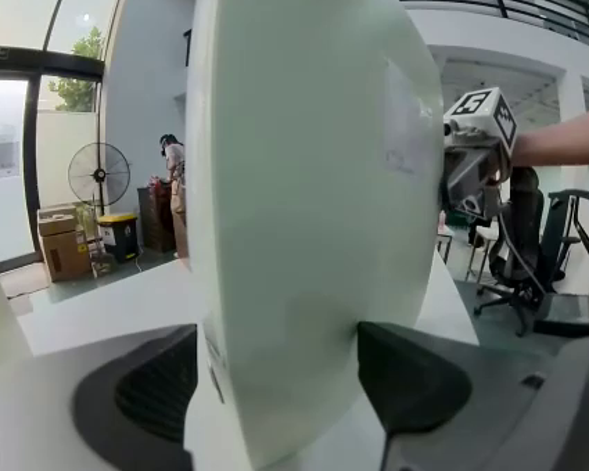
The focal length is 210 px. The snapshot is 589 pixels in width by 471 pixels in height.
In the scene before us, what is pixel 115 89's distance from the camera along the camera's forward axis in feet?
6.067

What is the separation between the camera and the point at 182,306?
29.0 centimetres

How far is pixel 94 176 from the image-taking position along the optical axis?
175.6cm

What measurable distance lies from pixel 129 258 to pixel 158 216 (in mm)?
619

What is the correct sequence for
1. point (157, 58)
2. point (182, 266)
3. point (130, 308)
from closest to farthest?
point (130, 308) < point (182, 266) < point (157, 58)

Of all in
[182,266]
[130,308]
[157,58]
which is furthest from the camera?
[157,58]

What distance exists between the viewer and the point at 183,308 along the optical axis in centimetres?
28.6

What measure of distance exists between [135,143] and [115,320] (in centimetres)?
322.5

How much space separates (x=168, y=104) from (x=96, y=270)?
8.698 feet

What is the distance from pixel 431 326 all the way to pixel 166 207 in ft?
9.219

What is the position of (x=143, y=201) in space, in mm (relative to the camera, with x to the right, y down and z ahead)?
(-1957, -428, 2291)

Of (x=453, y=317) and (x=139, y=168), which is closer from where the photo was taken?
(x=453, y=317)

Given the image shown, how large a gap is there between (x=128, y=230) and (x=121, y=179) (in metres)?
0.770

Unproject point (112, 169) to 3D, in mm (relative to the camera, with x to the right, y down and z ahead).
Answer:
(-2353, -841, 2067)

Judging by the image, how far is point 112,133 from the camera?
2011 millimetres

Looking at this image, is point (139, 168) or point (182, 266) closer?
point (182, 266)

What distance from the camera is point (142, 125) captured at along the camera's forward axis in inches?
91.87

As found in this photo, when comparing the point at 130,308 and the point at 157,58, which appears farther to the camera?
the point at 157,58

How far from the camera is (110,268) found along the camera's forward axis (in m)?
1.798

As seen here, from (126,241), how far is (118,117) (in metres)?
1.752

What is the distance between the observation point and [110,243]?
6.039 feet

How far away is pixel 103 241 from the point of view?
185.6 centimetres

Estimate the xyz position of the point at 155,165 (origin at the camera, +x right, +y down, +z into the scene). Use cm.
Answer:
(-210.0, -105.7, 267.2)
